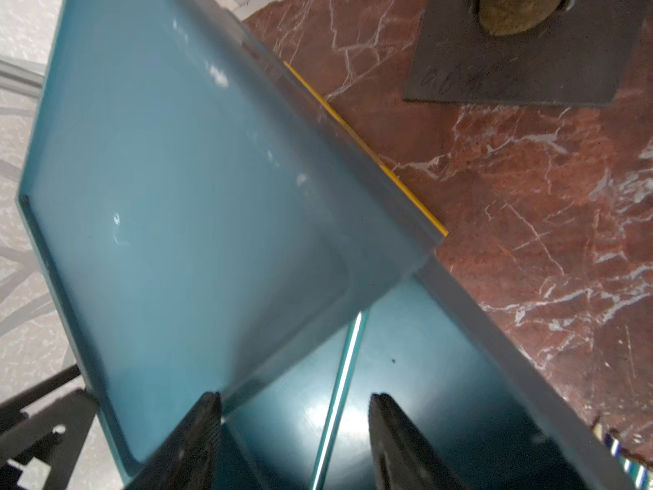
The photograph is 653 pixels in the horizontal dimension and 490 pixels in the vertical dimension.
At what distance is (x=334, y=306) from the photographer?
0.247ft

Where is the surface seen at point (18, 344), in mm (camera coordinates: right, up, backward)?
(-530, -161, -411)

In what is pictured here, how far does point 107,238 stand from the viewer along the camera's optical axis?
130 millimetres

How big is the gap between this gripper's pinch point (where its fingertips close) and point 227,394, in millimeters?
26

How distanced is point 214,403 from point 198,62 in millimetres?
107

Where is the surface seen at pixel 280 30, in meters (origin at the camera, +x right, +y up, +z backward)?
(-0.057, 0.243, -0.331)

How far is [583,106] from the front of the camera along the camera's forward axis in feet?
0.755

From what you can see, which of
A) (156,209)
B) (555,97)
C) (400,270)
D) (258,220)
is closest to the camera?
(400,270)

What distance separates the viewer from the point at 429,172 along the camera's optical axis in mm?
276

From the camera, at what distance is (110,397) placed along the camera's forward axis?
0.464 feet

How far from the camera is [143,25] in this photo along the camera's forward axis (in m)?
0.105

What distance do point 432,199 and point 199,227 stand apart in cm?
23.1

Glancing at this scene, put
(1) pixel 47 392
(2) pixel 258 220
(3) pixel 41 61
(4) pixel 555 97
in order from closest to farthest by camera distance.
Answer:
(2) pixel 258 220
(1) pixel 47 392
(4) pixel 555 97
(3) pixel 41 61

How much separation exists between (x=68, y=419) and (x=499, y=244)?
321 millimetres

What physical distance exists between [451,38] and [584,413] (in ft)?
1.005

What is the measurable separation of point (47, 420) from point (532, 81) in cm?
37.9

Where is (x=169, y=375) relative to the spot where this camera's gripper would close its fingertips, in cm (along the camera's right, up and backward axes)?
(-6.0, -0.3, -2.2)

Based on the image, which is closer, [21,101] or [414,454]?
[414,454]

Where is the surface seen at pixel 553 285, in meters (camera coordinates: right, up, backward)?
(0.180, -0.030, -0.244)

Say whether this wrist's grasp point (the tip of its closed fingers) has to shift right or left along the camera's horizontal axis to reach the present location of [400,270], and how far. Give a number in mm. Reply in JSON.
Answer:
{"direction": "right", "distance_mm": 28}

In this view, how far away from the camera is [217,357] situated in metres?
0.101

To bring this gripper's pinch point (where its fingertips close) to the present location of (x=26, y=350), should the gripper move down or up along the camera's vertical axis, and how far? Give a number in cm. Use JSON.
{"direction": "down", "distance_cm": 12.1}

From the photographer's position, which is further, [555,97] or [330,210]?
[555,97]

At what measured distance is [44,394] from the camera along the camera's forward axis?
188 mm

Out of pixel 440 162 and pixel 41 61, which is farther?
pixel 41 61

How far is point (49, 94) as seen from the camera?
0.144m

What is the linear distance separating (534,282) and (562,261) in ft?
0.078
